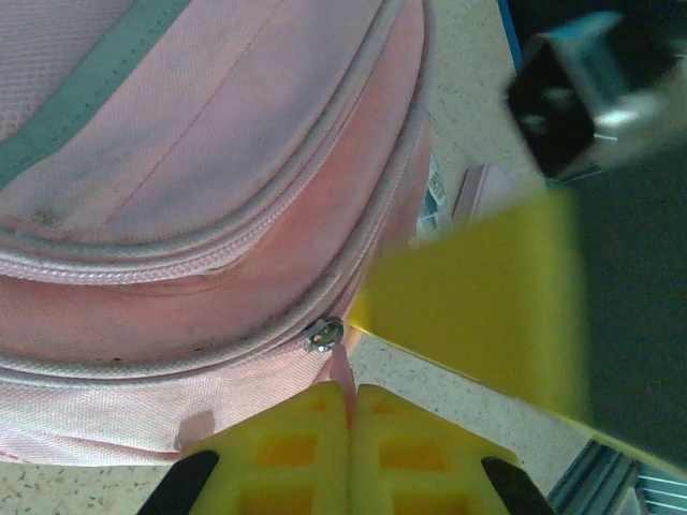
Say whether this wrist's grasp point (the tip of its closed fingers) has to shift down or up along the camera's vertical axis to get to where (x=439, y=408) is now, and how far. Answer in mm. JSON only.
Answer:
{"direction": "down", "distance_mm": 97}

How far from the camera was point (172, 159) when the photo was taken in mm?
100

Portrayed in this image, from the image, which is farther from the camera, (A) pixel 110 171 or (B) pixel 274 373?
(B) pixel 274 373

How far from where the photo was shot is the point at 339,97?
112 millimetres

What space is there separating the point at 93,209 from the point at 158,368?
1.62 inches

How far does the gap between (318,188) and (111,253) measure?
0.054m

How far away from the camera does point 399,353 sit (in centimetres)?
34.3

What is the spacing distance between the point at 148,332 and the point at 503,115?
0.548 meters

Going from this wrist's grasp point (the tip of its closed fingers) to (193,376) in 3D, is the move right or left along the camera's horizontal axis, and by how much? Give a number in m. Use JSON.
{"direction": "left", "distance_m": 0.041}

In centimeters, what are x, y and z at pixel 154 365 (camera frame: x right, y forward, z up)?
(-4.7, 10.4, -2.7)

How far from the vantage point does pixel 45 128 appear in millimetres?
99

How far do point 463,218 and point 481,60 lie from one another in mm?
247

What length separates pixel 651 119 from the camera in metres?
0.120

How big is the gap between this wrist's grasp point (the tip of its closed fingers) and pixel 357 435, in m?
0.025

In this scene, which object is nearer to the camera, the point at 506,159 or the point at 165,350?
the point at 165,350

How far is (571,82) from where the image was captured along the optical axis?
137mm

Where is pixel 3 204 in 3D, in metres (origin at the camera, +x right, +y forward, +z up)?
(-0.075, 0.091, 0.012)

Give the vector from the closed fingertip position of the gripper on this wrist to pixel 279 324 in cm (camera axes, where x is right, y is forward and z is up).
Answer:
(-1.8, 1.9, 1.6)

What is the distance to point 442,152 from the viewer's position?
436 millimetres

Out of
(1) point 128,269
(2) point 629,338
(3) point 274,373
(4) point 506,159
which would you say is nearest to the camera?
(2) point 629,338

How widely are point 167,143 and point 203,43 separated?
0.027 metres

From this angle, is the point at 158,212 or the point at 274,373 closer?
the point at 158,212

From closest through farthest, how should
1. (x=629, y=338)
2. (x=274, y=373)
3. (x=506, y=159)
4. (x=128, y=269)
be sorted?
(x=629, y=338) → (x=128, y=269) → (x=274, y=373) → (x=506, y=159)

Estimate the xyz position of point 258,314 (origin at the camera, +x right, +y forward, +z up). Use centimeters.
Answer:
(-2.3, 11.3, -1.6)

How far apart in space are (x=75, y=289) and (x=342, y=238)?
0.222ft

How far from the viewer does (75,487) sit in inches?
7.54

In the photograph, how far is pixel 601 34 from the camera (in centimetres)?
12.3
